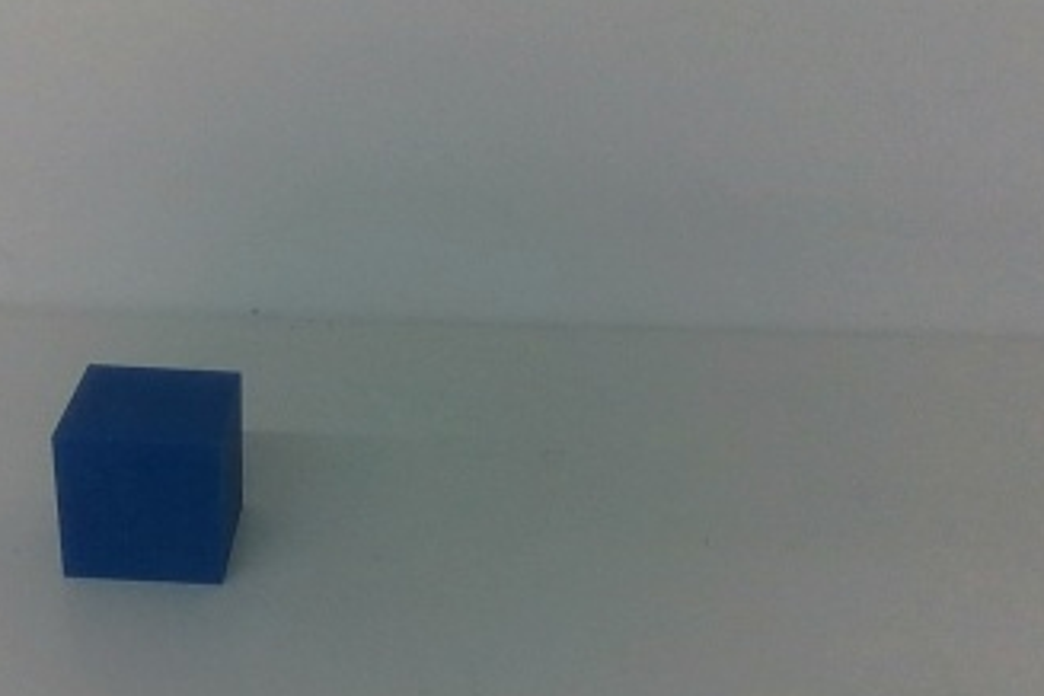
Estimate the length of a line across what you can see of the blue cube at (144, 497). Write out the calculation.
True size ≈ 6.9 cm
Edges: (141, 580), (151, 369)
Apparent size = √((151 − 141)² + (580 − 369)²) = 211 px
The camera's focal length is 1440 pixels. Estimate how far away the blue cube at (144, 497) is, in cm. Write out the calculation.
Depth = focal length × true size / apparent size = 1440 × 6.9 / 211 = 47.1 cm
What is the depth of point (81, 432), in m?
0.434
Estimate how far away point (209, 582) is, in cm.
45.7
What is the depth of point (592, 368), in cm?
60.2
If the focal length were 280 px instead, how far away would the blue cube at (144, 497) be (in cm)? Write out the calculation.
Depth = focal length × true size / apparent size = 280 × 6.9 / 211 = 9.2 cm
